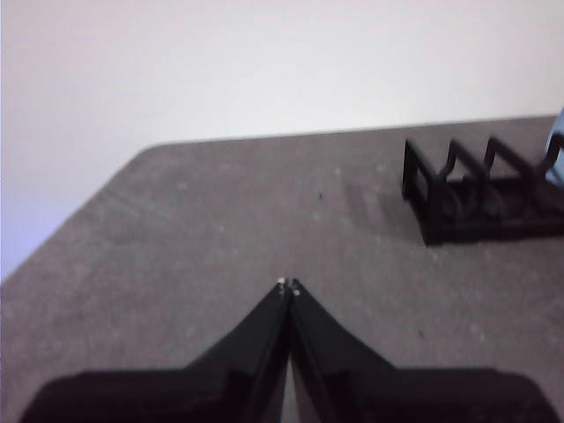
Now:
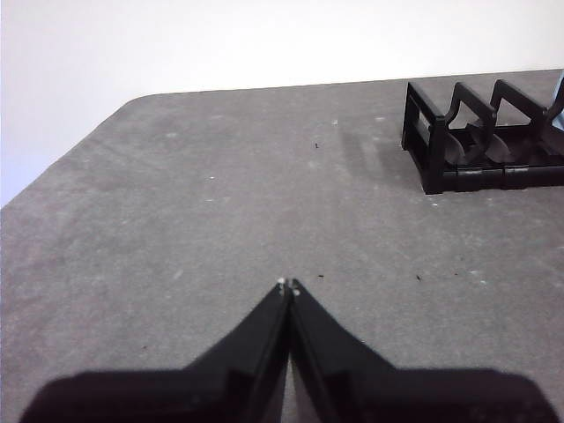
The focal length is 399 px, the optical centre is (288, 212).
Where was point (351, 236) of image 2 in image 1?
[355, 290]
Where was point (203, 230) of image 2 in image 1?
[213, 284]
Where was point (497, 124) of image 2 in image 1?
[491, 178]
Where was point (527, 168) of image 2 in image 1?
[521, 221]
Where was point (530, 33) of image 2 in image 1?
[523, 83]
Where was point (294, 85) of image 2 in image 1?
[298, 134]
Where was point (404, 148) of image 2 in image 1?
[404, 199]
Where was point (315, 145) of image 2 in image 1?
[320, 196]
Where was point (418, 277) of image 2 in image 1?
[420, 333]
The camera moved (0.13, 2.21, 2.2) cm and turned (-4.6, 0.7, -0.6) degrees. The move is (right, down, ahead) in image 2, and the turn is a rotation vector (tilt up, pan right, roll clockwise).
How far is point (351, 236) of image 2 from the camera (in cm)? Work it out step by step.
In image 1: (355, 290)
Lens distortion: small
Without the rotation = (355, 290) rotated by (4.6, -0.7, 0.6) degrees = (349, 258)
Disparity in y = 258 - 236 = 22 px
Pixels from centre = 258 - 212 = 46 px
Depth = (focal length · move down - pixels from centre · move ahead) / disparity = (399 · 2.21 - 46 · 2.2) / 22 = (881.79 - 101.2) / 22 = 780.59 / 22 = 35.5 cm
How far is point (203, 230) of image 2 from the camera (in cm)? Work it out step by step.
In image 1: (213, 284)
Lens distortion: small
Without the rotation = (213, 284) rotated by (4.6, -0.7, 0.6) degrees = (208, 251)
Disparity in y = 251 - 230 = 21 px
Pixels from centre = 251 - 212 = 39 px
Depth = (focal length · move down - pixels from centre · move ahead) / disparity = (399 · 2.21 - 39 · 2.2) / 21 = (881.79 - 85.8) / 21 = 795.99 / 21 = 37.9 cm
